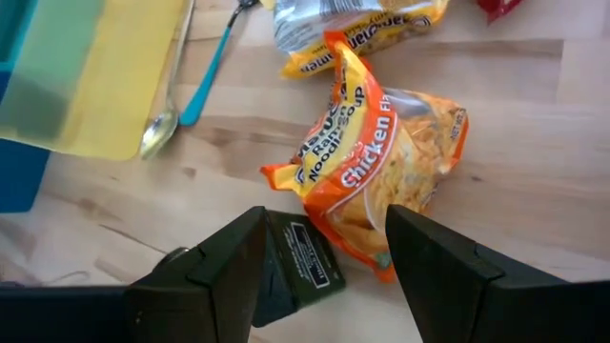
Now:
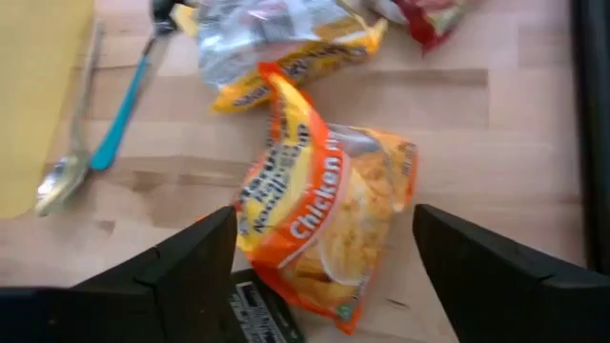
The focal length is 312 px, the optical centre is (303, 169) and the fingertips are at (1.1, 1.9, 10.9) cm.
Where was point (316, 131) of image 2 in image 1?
[371, 93]
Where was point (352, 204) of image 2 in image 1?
[398, 160]
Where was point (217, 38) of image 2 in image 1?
[291, 9]
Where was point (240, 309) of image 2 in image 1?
[291, 243]
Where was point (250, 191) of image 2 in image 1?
[309, 146]
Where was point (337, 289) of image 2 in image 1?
[378, 237]
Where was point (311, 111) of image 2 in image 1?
[369, 75]
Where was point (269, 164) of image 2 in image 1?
[327, 123]
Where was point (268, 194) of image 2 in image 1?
[324, 148]
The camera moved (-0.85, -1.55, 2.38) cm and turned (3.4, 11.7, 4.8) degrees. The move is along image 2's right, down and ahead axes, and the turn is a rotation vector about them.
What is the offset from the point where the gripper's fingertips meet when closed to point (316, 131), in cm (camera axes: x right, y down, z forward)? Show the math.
Same point in image 1: (371, 93)
Lens distortion: small
Without the rotation = (371, 93) rotated by (-3.4, -11.7, -4.8) degrees = (300, 111)
Disparity in y = 111 - 131 = -20 px
Pixels from centre = 111 - 169 = -58 px
Depth = (focal length * move down - pixels from centre * move ahead) / disparity = (312 * (-1.55) - (-58) * 2.38) / (-20) = (-483.6 - (-138.04)) / (-20) = -345.56 / (-20) = 17.3 cm
Right of the camera = (x - centre x) * depth / focal length = (316 - 303) * 17.3 / 312 = 0.7 cm
Down from the camera = (y - centre y) * depth / focal length = (131 - 169) * 17.3 / 312 = -2.1 cm
Offset = (right, down, depth) - fingertips = (0.7, -2.1, 17.3) - (1.1, 1.9, 10.9) = (-0.4, -4.0, 6.4) cm
If I closed now, would that point be between the fingertips? no
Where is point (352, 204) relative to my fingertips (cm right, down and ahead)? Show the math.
Same point in image 1: (398, 160)
Lens distortion: small
Without the rotation = (398, 160) rotated by (-3.4, -11.7, -4.8) degrees = (331, 174)
Disparity in y = 174 - 204 = -30 px
Pixels from centre = 174 - 169 = 5 px
Depth = (focal length * move down - pixels from centre * move ahead) / disparity = (312 * (-1.55) - 5 * 2.38) / (-30) = (-483.6 - 11.9) / (-30) = -495.5 / (-30) = 16.5 cm
Right of the camera = (x - centre x) * depth / focal length = (352 - 303) * 16.5 / 312 = 2.6 cm
Down from the camera = (y - centre y) * depth / focal length = (204 - 169) * 16.5 / 312 = 1.9 cm
Offset = (right, down, depth) - fingertips = (2.6, 1.9, 16.5) - (1.1, 1.9, 10.9) = (1.5, 0.0, 5.6) cm
If I closed now, would that point be between the fingertips? no
